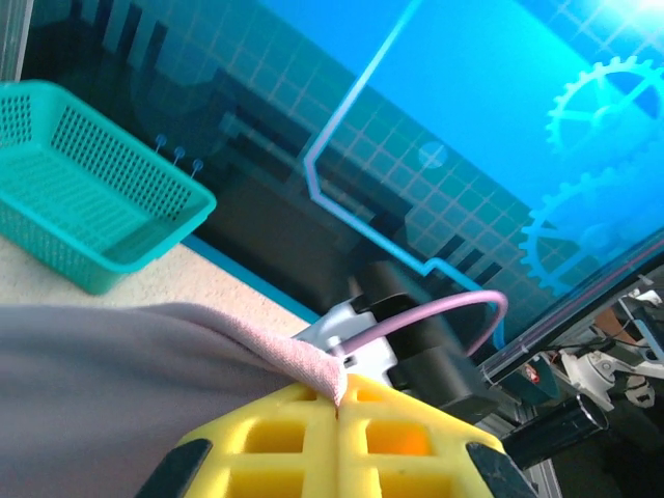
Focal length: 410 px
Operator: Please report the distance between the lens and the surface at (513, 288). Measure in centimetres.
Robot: 71.5cm or so.
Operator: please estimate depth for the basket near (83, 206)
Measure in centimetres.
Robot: Roughly 65.5cm from the viewpoint.
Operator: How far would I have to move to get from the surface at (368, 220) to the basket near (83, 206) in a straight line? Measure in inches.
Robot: ~18.6in
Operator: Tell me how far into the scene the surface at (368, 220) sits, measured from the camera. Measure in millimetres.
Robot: I'd say 695mm.
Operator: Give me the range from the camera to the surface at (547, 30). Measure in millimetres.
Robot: The surface at (547, 30) sits about 520mm away.
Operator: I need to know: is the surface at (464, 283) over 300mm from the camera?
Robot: Yes.
